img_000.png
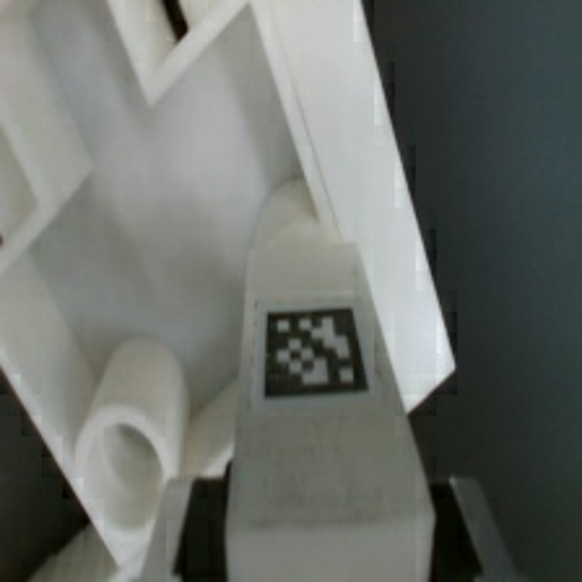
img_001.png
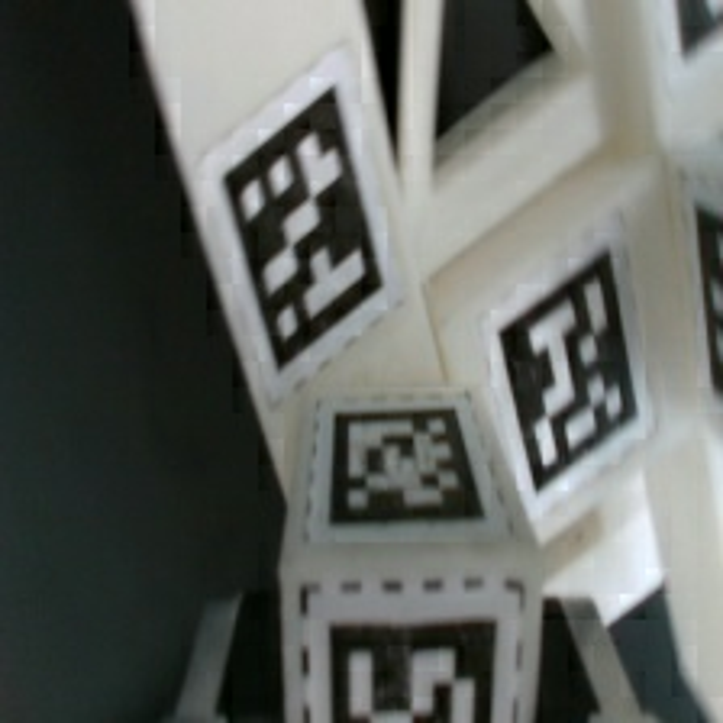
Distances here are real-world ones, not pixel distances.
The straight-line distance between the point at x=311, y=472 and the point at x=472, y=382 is 0.036 m.
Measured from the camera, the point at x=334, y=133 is 0.083 m away.
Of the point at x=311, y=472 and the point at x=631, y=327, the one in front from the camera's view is the point at x=311, y=472.
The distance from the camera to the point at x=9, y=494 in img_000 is 0.175 m.
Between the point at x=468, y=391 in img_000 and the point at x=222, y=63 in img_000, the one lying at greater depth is the point at x=468, y=391 in img_000.
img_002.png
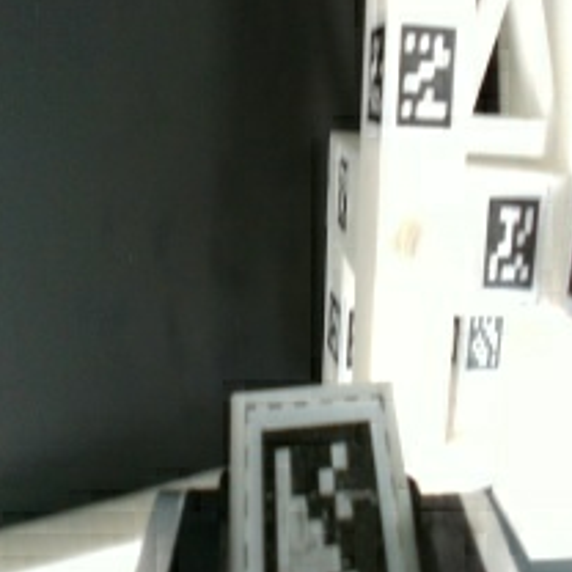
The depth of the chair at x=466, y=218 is 0.155 m.
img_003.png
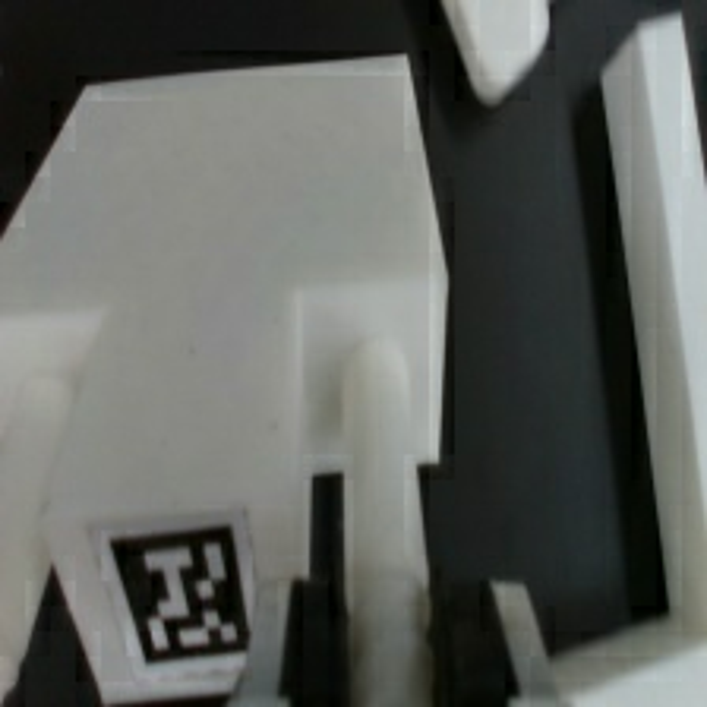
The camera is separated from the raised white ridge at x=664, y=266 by 0.213 m.
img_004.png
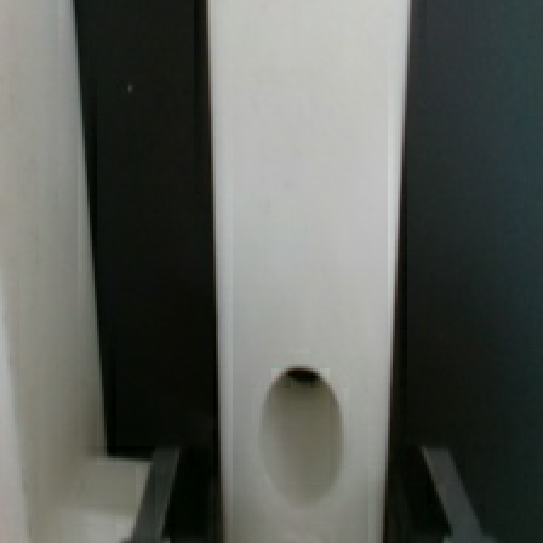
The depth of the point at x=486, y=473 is 0.108 m.
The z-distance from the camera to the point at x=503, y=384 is 0.104 m.
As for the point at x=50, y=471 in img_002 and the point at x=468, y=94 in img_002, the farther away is the point at x=50, y=471 in img_002.
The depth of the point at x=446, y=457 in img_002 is 0.243 m.
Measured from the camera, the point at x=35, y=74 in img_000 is 0.125 m away.
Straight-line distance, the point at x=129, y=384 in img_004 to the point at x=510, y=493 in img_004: 0.110 m.
